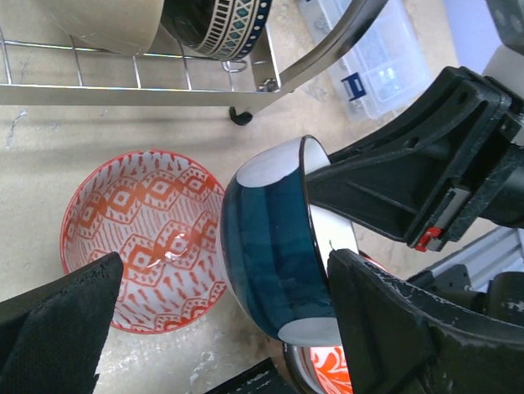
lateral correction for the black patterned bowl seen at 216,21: left
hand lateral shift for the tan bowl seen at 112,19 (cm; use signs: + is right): -6.5
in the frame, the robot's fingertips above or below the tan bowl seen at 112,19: below
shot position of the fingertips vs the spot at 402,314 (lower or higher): higher
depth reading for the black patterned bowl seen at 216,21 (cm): 22.0
